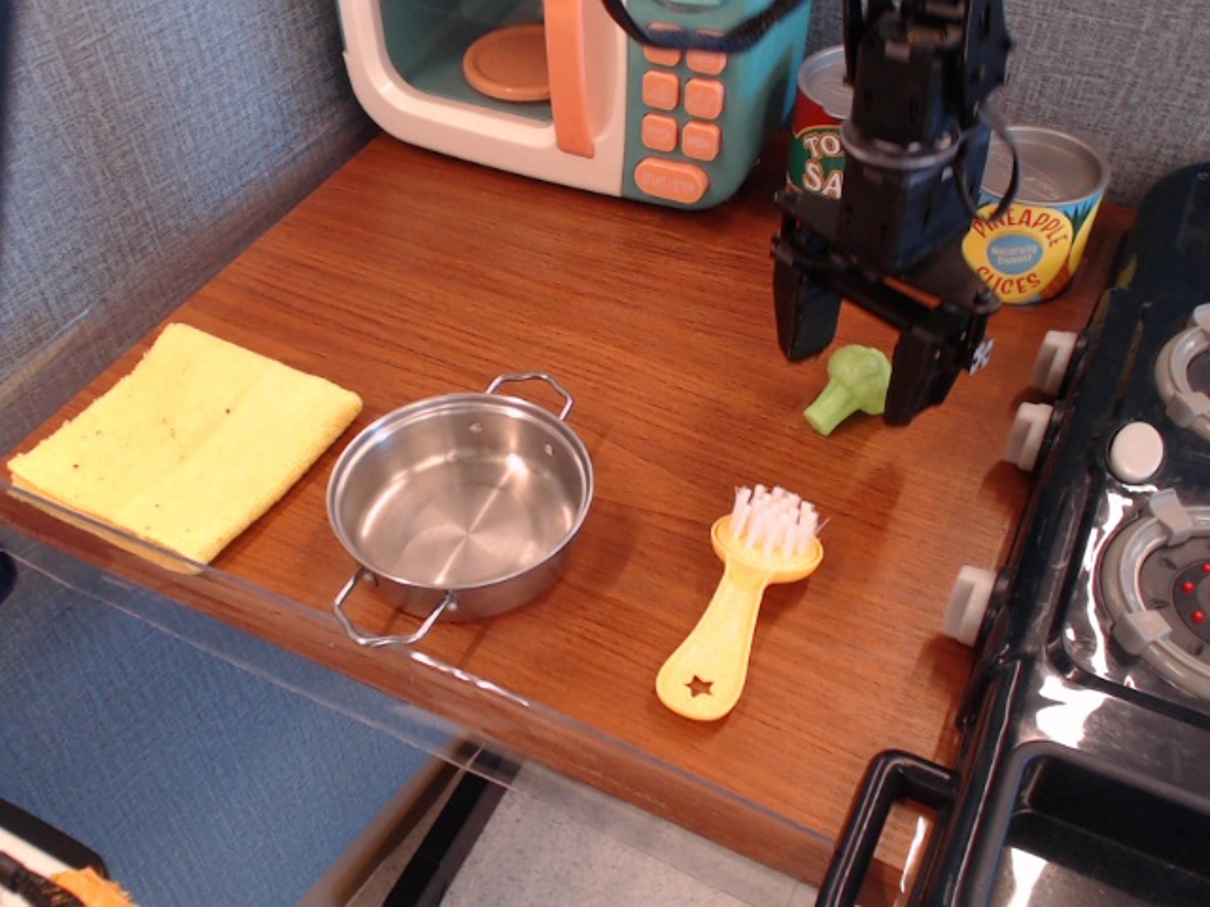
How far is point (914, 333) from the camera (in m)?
0.41
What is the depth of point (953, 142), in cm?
38.9
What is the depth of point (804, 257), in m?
0.45
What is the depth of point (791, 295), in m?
0.46
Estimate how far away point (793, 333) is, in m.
0.47
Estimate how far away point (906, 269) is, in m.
0.41
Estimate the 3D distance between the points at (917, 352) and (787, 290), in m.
0.07
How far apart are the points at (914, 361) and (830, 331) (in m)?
0.07
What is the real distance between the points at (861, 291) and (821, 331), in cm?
4.3
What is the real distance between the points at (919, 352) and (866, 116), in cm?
8.6
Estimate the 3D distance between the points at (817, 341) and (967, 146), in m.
0.11
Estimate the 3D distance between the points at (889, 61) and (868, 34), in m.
0.01
